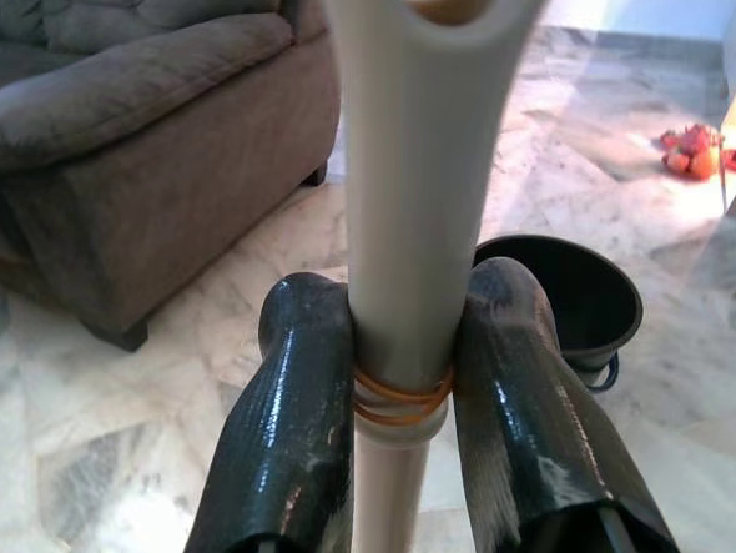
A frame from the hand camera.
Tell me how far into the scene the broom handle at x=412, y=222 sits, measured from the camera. 7 centimetres
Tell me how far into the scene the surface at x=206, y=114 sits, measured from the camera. 95 centimetres
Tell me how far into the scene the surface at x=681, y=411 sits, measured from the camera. 94 centimetres
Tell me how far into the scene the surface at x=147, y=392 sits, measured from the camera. 98 centimetres
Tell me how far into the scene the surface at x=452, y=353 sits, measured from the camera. 9 centimetres
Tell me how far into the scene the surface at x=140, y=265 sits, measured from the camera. 93 centimetres
